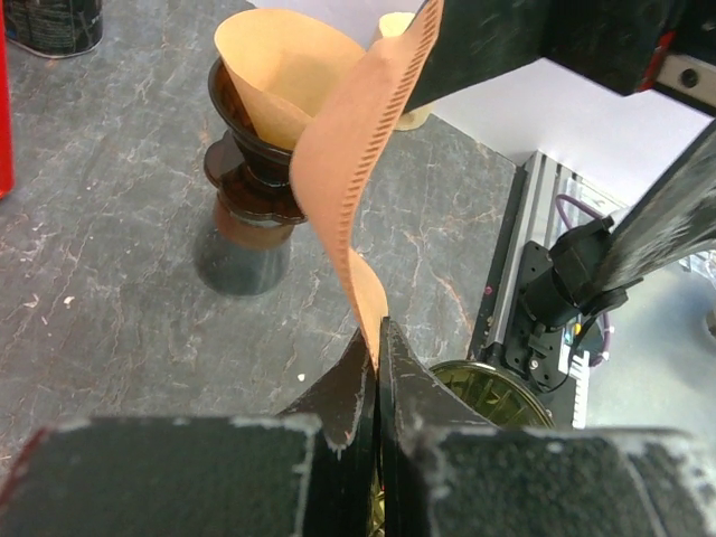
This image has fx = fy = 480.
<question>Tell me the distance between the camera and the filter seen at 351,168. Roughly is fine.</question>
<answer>4 in</answer>
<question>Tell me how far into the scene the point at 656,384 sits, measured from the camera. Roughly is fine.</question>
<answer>23 in</answer>
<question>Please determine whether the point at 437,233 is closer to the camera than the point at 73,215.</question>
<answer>no</answer>
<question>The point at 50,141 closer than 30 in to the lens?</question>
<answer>yes</answer>
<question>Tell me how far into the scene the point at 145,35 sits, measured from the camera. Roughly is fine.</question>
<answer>23 in</answer>
